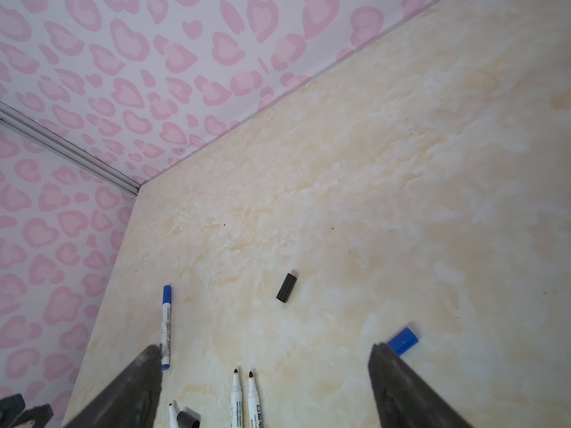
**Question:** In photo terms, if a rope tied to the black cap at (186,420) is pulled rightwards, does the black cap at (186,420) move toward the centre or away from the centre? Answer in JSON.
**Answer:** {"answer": "toward the centre"}

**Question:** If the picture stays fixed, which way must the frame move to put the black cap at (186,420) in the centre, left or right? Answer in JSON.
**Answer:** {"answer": "left"}

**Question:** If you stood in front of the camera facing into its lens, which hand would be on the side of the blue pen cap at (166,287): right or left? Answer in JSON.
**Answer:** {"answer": "right"}

